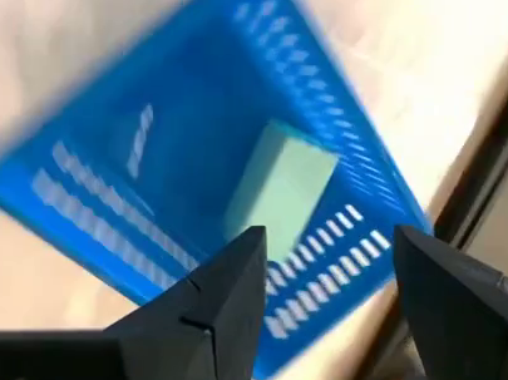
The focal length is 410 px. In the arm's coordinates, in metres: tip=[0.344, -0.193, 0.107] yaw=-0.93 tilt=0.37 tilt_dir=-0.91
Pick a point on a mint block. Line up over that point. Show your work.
Mint block: at (294, 181)
Going straight down, the gripper lands at: (241, 141)
Gap right in the image ≈ 0.019 m
Gap up in the image ≈ -0.014 m
Image right, in the arm's axes = (cos(yaw), sin(yaw)) = (cos(-0.93), sin(-0.93)) = (0.598, -0.802)
Image up, in the arm's axes = (-sin(yaw), cos(yaw)) = (0.802, 0.598)
Move = gap right * image right + gap up * image up = 0.019 * (0.598, -0.802) + (-0.014) * (0.802, 0.598) = (0.000, -0.024) m
Target = tip + move = (0.344, -0.193) + (0.000, -0.024) = (0.344, -0.217) m
Length of the move = sqrt(0.000^2 + (-0.024)^2) = 0.024 m
Lined up before the move (within 0.02 m)? 0.024 >= 0.02, so no
